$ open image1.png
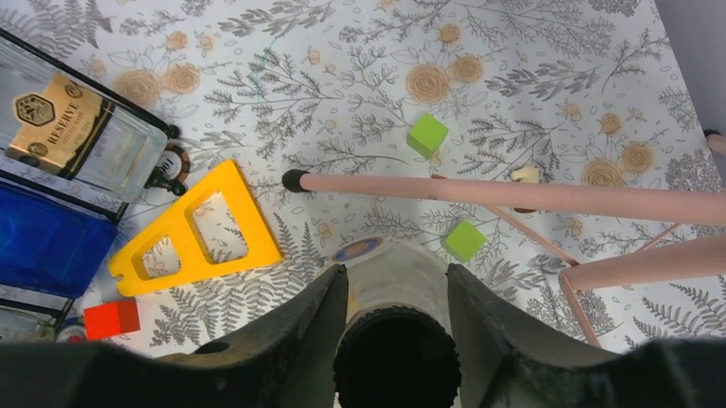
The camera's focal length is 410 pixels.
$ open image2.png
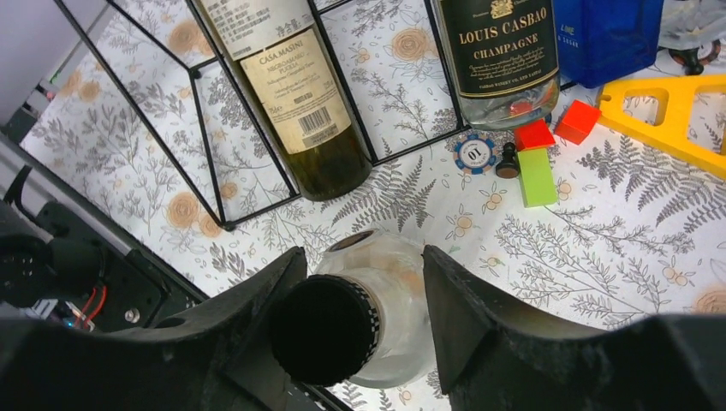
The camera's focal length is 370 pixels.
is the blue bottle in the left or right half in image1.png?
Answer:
left
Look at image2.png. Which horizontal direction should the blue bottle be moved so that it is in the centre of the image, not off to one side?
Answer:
left
